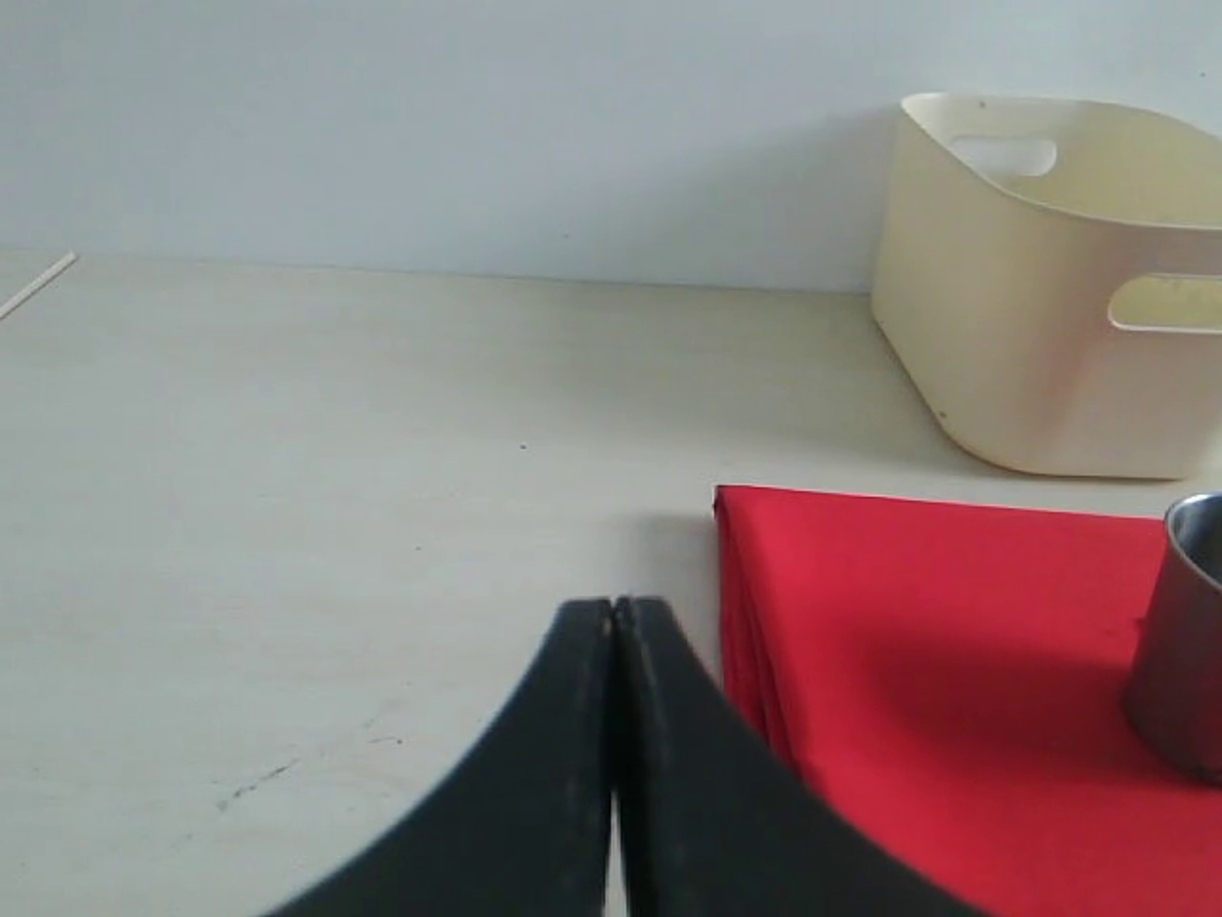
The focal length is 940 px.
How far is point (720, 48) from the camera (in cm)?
60.0
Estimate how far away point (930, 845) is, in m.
0.27
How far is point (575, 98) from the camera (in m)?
0.61
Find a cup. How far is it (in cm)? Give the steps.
Location: (1173, 692)
Edges: (1172, 505), (1172, 765)
Span in pixels = 765 - 505 = 260 px
Physical span ≈ 8.4 cm
Distance = focal length × physical span / span in pixels = 940 × 8.4 / 260 = 30.4 cm
